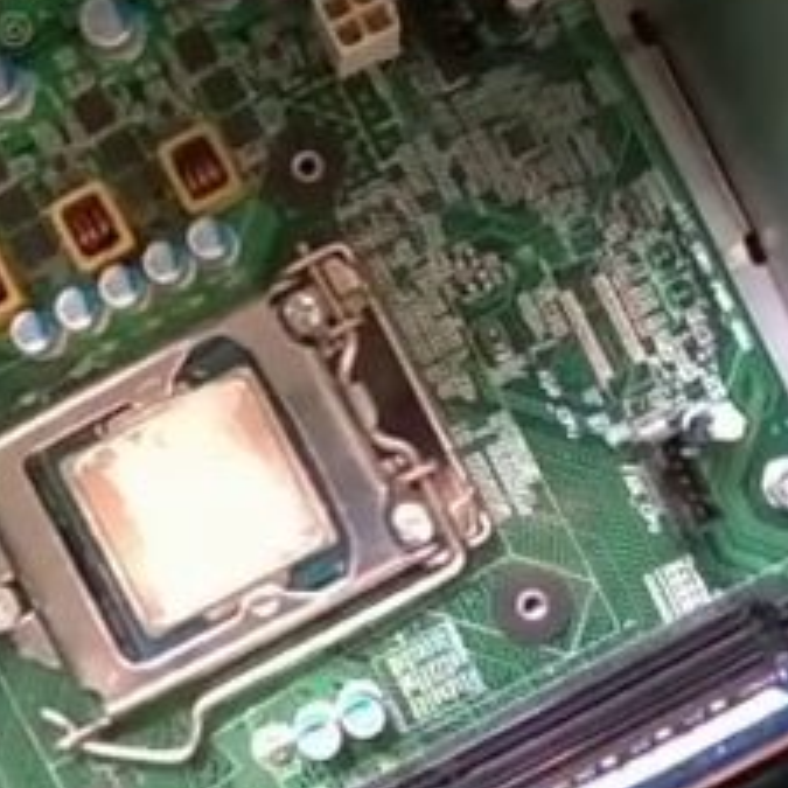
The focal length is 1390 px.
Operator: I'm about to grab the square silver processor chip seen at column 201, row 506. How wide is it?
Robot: 0.032m
